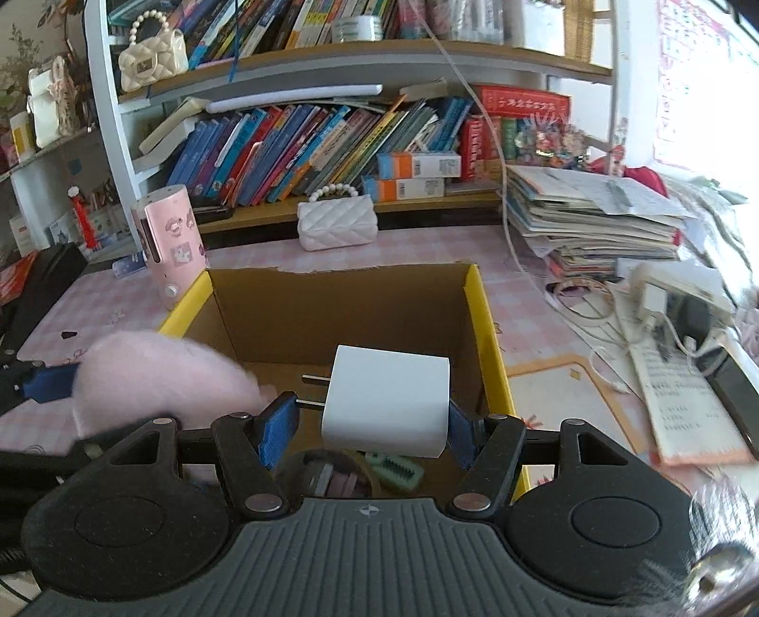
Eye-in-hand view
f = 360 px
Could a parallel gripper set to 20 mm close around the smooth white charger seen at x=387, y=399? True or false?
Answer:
False.
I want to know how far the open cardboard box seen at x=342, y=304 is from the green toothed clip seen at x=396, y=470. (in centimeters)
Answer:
14.2 cm.
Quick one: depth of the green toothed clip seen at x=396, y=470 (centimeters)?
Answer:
24.9 cm.
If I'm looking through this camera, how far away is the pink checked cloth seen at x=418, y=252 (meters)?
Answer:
0.531 m.
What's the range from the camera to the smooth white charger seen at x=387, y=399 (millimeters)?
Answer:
125 mm.
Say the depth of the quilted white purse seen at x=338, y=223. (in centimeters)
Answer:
52.6 cm.
